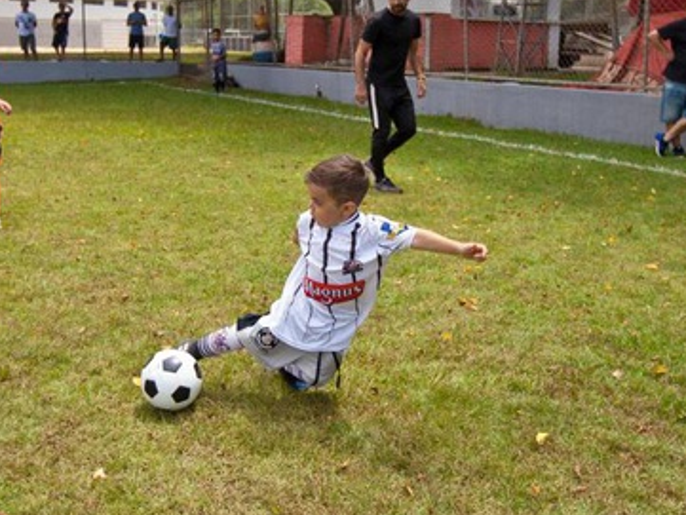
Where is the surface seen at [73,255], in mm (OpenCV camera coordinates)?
(-1991, -13, 6085)

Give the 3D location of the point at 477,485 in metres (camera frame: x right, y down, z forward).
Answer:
(0.51, 0.87, 3.26)

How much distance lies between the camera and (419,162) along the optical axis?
1039 centimetres

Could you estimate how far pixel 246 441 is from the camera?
11.4ft

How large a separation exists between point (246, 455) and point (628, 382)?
1.97m

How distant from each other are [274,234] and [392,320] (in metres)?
2.03

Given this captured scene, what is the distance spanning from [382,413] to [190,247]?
116 inches

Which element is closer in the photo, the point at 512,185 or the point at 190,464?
the point at 190,464

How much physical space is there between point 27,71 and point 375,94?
18578 mm

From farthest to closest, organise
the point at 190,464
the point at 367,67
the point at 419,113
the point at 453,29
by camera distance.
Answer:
1. the point at 453,29
2. the point at 419,113
3. the point at 367,67
4. the point at 190,464

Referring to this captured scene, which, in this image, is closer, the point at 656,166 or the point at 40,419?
the point at 40,419

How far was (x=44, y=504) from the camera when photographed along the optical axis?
9.75 feet

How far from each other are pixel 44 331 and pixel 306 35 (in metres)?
17.2

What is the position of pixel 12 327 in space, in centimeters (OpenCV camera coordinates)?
(-186, 40, 463)

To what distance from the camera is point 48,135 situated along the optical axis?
1223cm

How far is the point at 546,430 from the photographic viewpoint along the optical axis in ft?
12.2

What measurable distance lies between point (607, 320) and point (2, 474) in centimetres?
345

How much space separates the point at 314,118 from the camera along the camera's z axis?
15190 mm

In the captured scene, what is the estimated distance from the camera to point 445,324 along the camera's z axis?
16.1 ft

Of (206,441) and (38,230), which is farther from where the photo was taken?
(38,230)

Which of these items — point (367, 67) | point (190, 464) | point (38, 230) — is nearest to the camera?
point (190, 464)

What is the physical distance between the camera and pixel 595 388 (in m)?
4.16

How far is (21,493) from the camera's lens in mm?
3038
